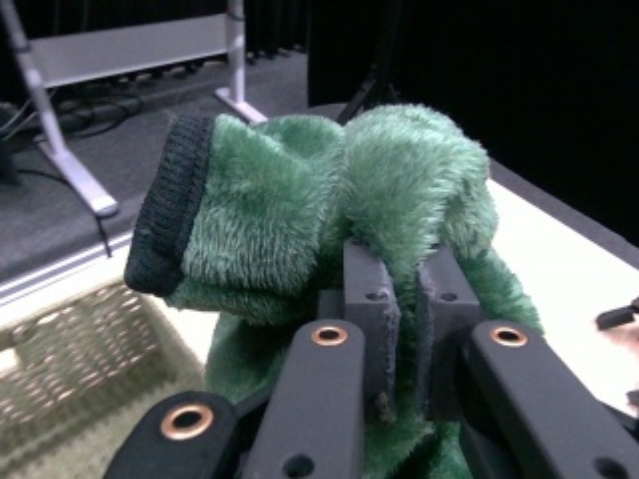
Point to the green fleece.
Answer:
(380, 190)

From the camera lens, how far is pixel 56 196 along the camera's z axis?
1502 millimetres

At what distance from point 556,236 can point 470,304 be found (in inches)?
24.13

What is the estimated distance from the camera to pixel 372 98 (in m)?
1.795

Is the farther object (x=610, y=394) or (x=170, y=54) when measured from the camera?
(x=170, y=54)

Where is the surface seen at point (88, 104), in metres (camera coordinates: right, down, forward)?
(-0.976, -0.573, 1.915)

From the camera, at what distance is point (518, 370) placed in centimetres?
6.1

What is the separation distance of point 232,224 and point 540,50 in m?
1.383

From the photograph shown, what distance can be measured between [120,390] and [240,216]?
343 mm

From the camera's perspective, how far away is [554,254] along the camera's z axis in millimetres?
575

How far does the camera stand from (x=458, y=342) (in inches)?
3.09

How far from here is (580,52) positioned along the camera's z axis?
109.8 cm

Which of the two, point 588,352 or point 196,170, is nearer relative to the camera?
point 196,170

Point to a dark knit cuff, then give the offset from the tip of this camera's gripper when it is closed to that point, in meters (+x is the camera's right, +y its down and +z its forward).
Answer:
[164, 212], offset (-0.055, -0.014, -0.007)

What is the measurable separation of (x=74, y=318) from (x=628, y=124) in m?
1.277

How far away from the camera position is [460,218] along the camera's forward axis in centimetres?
10.1

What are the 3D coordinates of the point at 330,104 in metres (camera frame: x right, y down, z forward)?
(0.049, -0.573, 1.847)

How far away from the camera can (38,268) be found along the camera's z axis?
1296 mm
